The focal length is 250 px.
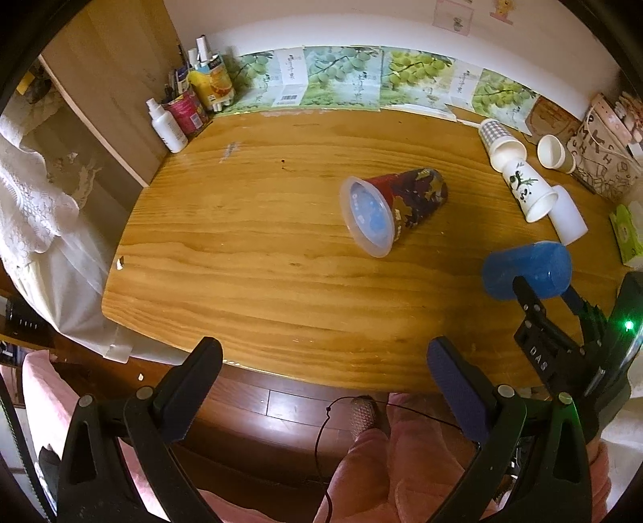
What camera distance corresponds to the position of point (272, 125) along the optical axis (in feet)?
1.268

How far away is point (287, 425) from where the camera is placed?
0.859m

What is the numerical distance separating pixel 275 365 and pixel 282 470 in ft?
3.103

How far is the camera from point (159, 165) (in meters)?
0.390

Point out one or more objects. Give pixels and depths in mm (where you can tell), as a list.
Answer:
- clear lid (369, 213)
- wooden table (248, 257): 300 mm

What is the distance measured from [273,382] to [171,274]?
768mm

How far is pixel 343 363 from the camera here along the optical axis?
0.248 m

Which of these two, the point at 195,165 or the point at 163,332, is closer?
the point at 163,332

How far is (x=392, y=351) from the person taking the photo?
9.75 inches

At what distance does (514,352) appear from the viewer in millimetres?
226

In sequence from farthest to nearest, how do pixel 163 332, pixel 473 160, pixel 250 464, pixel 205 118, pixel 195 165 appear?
1. pixel 250 464
2. pixel 205 118
3. pixel 195 165
4. pixel 473 160
5. pixel 163 332

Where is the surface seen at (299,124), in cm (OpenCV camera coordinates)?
(-4.0, -25.1, 37.9)

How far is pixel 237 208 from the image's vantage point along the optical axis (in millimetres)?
328

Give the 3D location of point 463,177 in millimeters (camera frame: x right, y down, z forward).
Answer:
(215, -139, 315)

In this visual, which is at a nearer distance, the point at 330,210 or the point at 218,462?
the point at 330,210

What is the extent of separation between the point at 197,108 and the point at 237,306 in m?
0.407

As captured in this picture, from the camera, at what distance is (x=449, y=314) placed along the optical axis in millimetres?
254

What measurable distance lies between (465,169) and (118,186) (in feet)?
2.197
